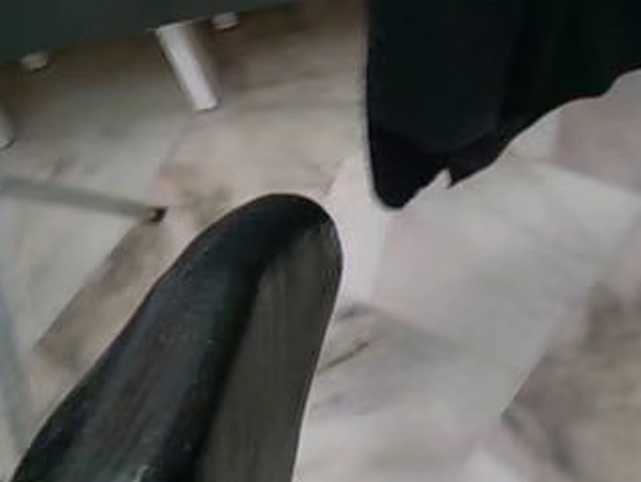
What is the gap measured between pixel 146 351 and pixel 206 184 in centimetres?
120.0

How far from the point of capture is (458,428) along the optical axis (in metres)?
0.853

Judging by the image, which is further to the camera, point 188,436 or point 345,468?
point 345,468

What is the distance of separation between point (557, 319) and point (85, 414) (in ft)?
2.907

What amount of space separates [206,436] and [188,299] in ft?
0.047

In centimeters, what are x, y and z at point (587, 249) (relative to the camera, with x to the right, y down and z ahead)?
(32.2, 1.0, 95.2)

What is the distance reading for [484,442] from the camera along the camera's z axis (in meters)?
0.834

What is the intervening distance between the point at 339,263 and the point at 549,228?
3.034ft

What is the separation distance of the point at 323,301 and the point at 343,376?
33.71 inches

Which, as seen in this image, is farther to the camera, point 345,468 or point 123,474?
point 345,468

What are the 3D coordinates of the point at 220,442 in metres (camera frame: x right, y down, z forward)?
(-0.008, 0.016, 0.065)

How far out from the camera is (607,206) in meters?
0.984

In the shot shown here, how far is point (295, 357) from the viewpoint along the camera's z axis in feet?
0.282

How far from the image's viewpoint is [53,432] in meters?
0.067

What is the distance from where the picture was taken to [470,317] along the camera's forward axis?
0.940 metres

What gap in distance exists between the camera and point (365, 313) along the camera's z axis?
0.992 m

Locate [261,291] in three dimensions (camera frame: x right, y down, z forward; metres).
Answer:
(-0.005, 0.005, 0.075)

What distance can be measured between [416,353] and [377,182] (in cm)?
31.2

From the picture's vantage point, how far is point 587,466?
783mm

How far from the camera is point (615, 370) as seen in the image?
83.9cm
